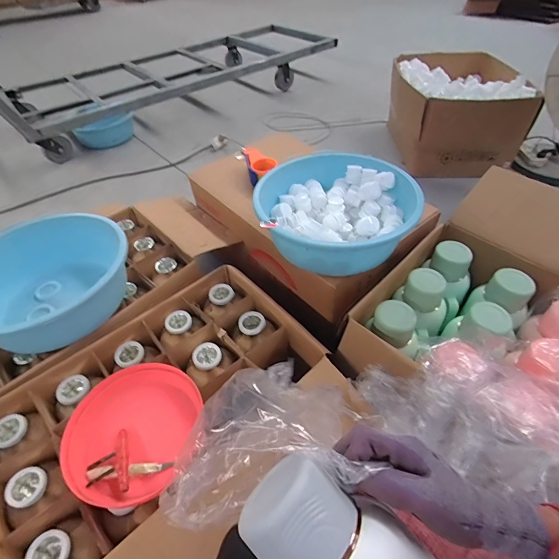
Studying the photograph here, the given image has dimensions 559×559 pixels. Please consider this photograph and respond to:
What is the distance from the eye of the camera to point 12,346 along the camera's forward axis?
721 millimetres

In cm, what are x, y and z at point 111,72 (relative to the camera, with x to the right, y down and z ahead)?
(-98.3, -121.5, 207.0)

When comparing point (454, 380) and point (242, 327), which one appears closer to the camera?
point (454, 380)

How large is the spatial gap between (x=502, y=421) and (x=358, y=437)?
34.7 centimetres

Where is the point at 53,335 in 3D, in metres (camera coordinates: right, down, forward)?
(-0.469, 0.116, 0.751)

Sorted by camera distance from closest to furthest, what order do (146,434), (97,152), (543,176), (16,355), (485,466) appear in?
(485,466), (146,434), (16,355), (543,176), (97,152)

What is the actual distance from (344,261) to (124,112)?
1.707 m

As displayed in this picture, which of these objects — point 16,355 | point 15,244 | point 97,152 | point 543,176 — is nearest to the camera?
point 16,355

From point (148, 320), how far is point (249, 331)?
0.235 meters

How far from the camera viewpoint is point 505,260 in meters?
0.813

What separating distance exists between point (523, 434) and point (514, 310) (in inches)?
13.67

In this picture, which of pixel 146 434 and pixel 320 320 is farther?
pixel 320 320

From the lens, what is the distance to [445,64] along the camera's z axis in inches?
60.56

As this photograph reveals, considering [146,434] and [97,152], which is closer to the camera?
[146,434]

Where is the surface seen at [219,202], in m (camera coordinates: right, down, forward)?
(-0.178, -0.227, 1.050)

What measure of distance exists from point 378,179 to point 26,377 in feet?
2.828

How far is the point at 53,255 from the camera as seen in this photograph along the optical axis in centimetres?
89.3

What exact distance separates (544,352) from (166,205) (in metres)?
1.035

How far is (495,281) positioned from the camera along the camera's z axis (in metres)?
0.761

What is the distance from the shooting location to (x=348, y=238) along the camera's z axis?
814mm

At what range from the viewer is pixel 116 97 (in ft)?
6.421

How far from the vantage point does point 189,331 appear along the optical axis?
0.831 m

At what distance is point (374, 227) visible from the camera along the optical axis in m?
0.810
